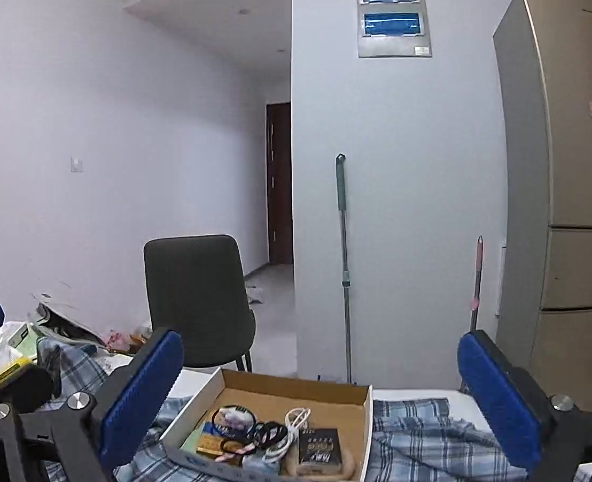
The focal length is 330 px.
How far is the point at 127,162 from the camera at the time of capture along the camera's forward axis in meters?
2.01

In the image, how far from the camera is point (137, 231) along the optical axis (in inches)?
85.20

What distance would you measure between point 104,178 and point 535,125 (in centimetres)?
223.2

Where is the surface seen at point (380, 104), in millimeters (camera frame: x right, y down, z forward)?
(352, -580, 1280)

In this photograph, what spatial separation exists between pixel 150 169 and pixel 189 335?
5.109 feet

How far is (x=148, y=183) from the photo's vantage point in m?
2.24

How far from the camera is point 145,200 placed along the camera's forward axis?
222.6cm

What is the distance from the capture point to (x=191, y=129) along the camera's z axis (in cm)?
269.9

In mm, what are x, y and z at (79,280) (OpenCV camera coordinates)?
(-1303, 240, 1656)

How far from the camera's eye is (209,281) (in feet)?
3.72

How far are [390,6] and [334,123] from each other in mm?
639

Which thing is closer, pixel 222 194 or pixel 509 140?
pixel 509 140

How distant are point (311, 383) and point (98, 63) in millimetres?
2170

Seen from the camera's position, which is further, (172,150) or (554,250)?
(172,150)

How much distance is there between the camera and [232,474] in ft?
0.97

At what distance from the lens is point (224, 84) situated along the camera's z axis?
314.8 centimetres
